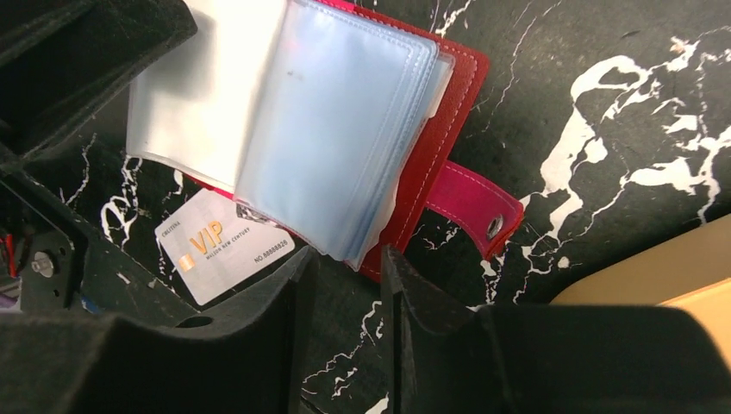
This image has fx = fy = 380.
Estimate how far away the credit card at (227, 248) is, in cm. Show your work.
Real size ≈ 5.4 cm
Edges: (195, 194), (246, 278)
Size in the image = √((246 - 195)² + (278 - 194)²) = 98 px
Depth = focal length × real size / size in the image = 380 × 5.4 / 98 = 20.9 cm
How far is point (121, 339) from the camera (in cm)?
3.8
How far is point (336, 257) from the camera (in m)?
0.166
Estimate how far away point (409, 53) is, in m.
0.135
